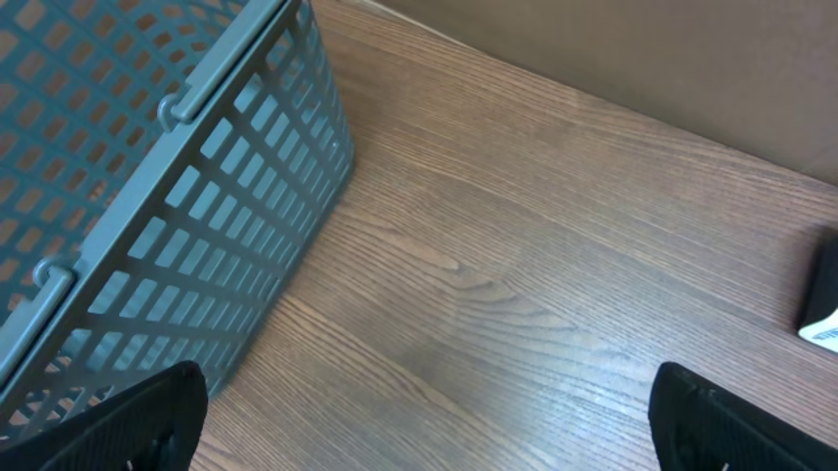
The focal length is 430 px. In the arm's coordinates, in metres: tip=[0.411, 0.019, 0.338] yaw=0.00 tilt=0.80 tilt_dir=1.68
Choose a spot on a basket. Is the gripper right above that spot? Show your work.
Basket: at (176, 141)
Where the gripper would land: (455, 387)
Gap right in the image ≈ -0.135 m
Gap up in the image ≈ 0.118 m
Image right, in the arm's axes = (cos(yaw), sin(yaw)) = (cos(0.00), sin(0.00)) = (1.000, 0.000)
Image up, in the arm's axes = (-sin(yaw), cos(yaw)) = (0.000, 1.000)
Move = gap right × image right + gap up × image up = -0.135 × (1.000, 0.000) + 0.118 × (0.000, 1.000) = (-0.135, 0.118) m
Goal = tip + move = (0.411, 0.019) + (-0.135, 0.118) = (0.276, 0.137) m
Distance to move = √((-0.135)² + 0.118²) = 0.179 m
Lined up (within 0.02 m)? 0.179 ≥ 0.02, so no
